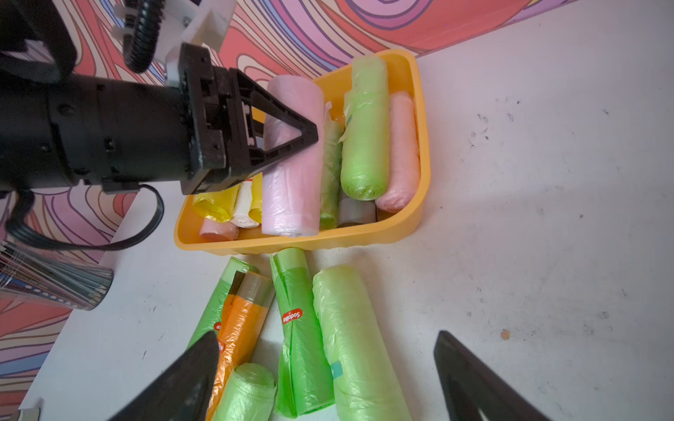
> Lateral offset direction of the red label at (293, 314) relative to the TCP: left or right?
Left.
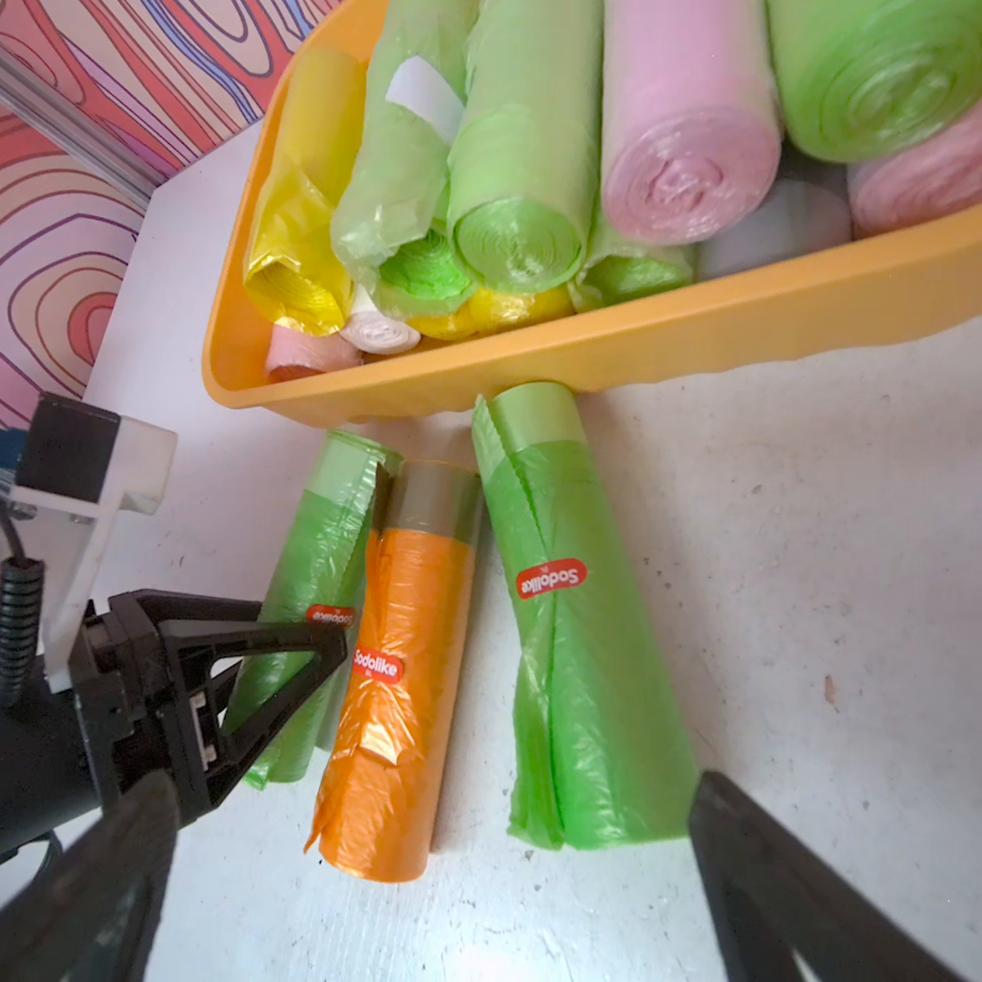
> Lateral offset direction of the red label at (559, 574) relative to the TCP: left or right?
Right.
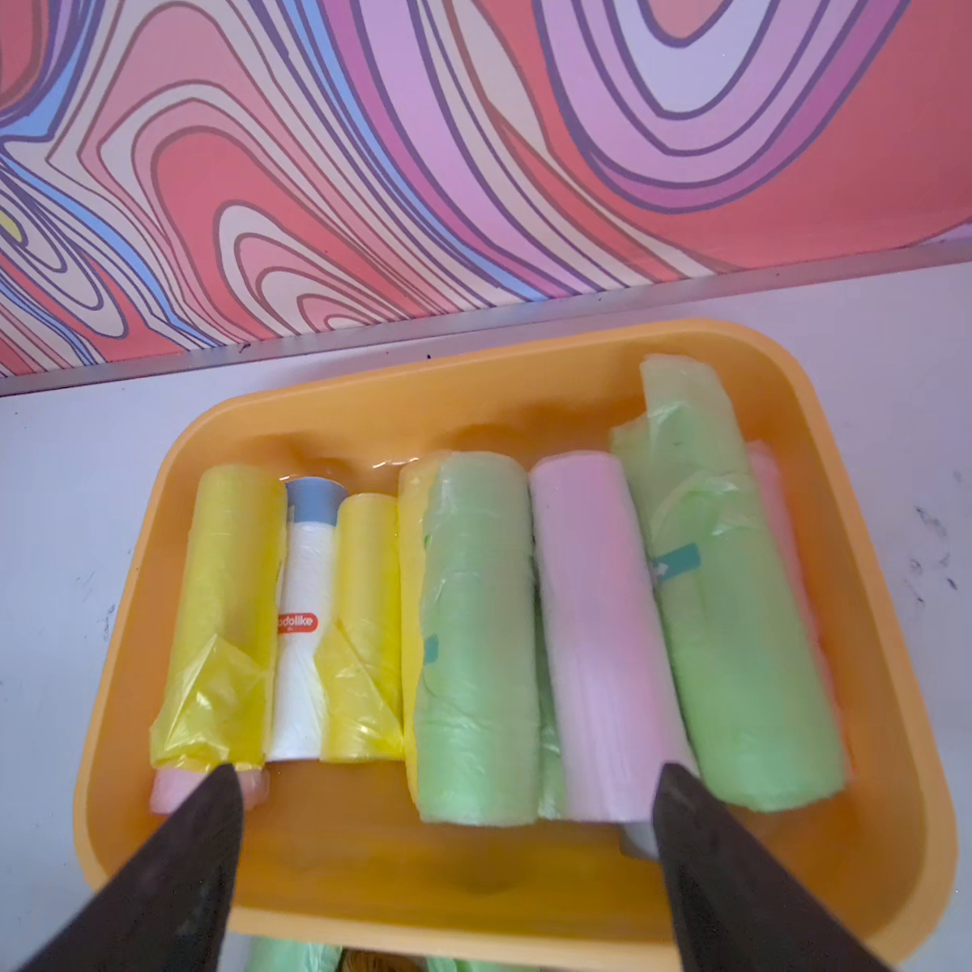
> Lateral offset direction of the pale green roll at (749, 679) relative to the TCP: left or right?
Right.
